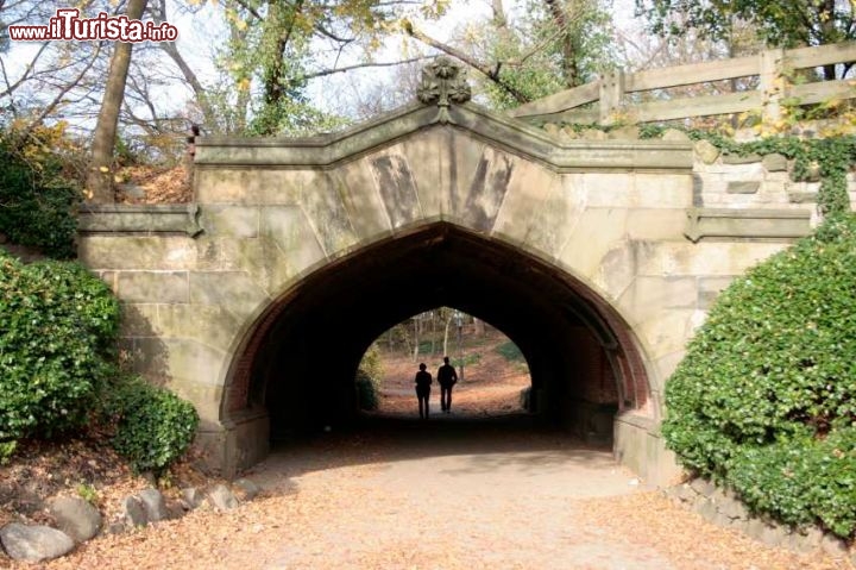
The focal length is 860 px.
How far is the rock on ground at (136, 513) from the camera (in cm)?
727.0
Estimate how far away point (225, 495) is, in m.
8.445
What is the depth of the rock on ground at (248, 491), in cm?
912.5
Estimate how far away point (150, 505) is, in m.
7.551
